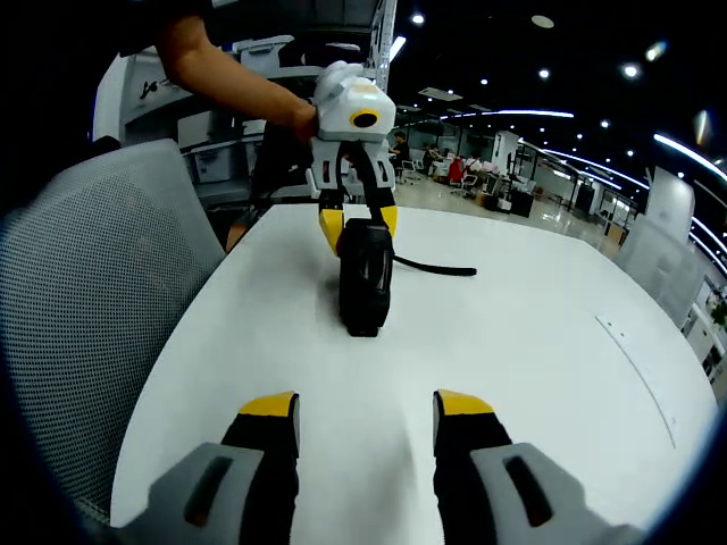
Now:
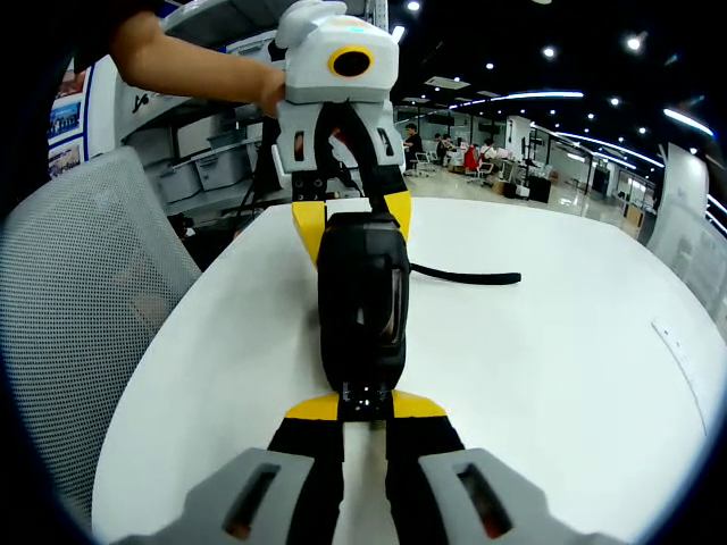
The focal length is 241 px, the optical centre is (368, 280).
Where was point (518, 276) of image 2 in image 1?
[475, 270]
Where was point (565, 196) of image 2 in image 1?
[547, 212]
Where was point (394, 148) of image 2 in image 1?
[388, 175]
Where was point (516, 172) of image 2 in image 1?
[499, 185]
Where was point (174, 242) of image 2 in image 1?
[206, 227]
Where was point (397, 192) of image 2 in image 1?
[388, 206]
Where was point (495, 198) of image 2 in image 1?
[476, 209]
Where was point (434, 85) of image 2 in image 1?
[427, 96]
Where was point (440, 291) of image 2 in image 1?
[412, 276]
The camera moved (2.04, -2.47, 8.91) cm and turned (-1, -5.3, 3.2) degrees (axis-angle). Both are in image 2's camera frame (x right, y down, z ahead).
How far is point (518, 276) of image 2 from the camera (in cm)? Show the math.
Same point in image 1: (475, 270)
Lens distortion: too large to triangulate
Depth by eye ≈ 21.6 cm
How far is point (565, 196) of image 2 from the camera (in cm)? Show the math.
Same point in image 1: (547, 212)
Lens distortion: too large to triangulate
Depth by eye ≈ 365.6 cm
